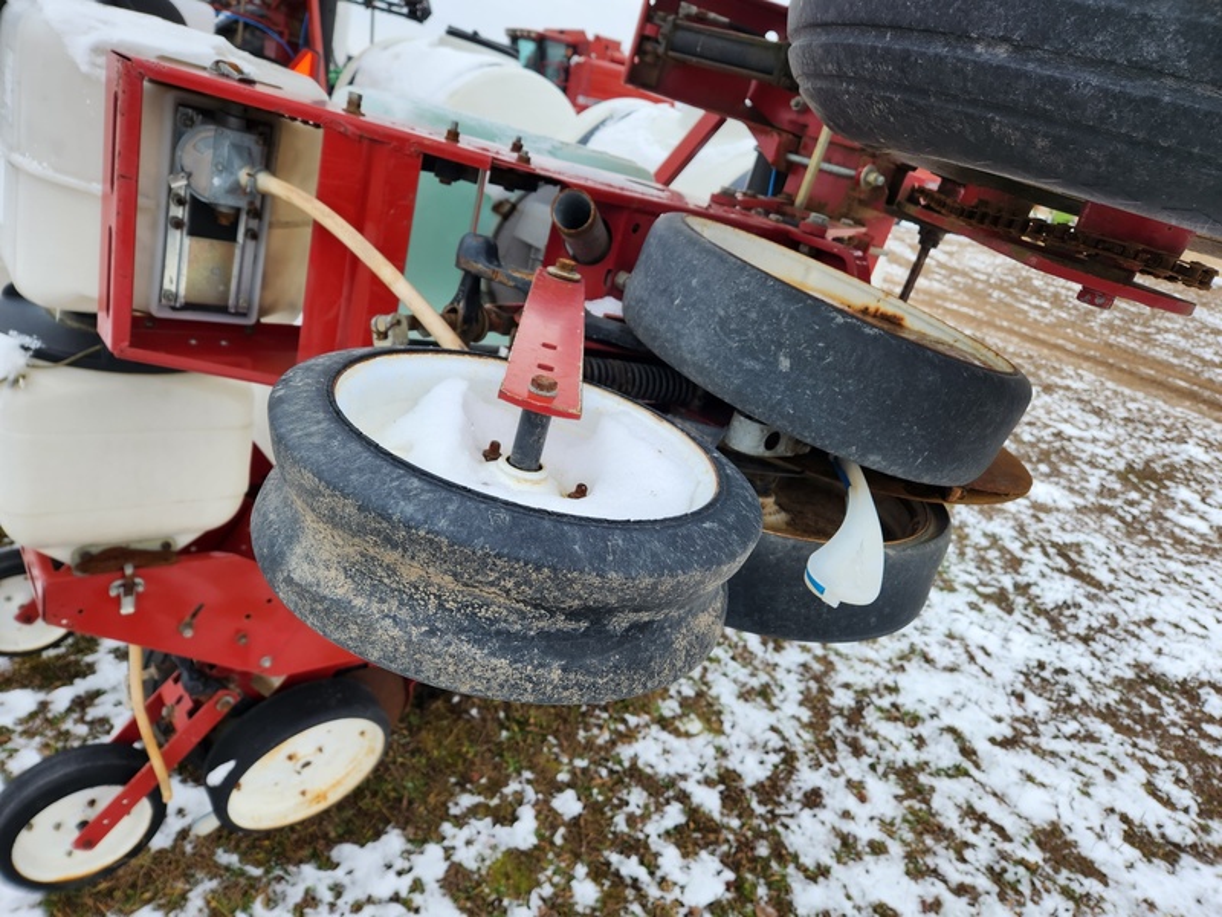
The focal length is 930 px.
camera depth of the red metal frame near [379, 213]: 823 mm
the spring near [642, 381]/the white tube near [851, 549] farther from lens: the spring
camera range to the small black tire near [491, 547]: 490 mm
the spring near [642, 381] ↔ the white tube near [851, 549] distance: 263 mm
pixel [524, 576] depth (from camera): 497 mm
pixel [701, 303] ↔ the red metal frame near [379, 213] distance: 306 mm
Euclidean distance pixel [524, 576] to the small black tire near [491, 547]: 24 mm
